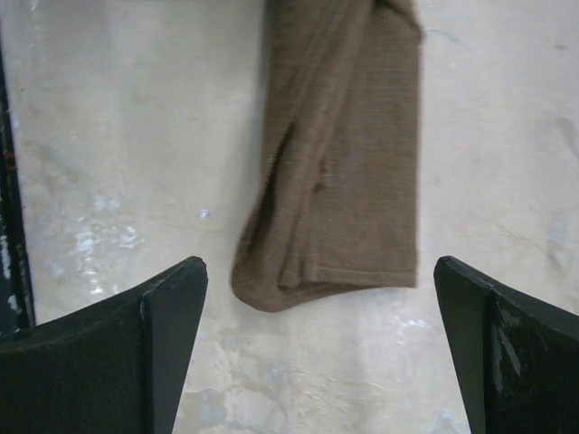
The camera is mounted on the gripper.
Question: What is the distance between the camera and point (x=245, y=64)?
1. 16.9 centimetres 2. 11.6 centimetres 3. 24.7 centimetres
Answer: 3.

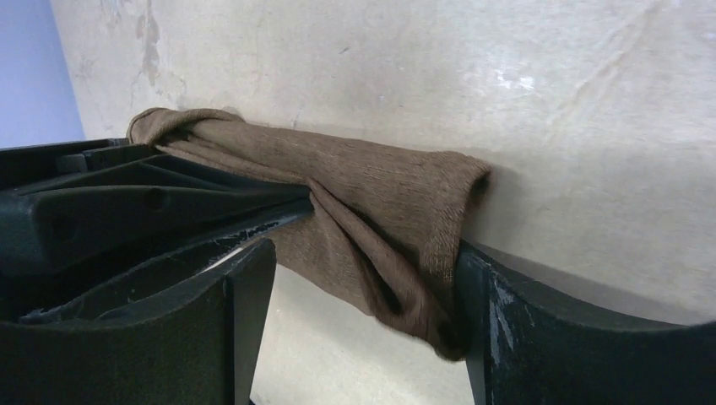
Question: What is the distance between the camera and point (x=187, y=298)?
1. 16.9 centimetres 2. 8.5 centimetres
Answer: 2.

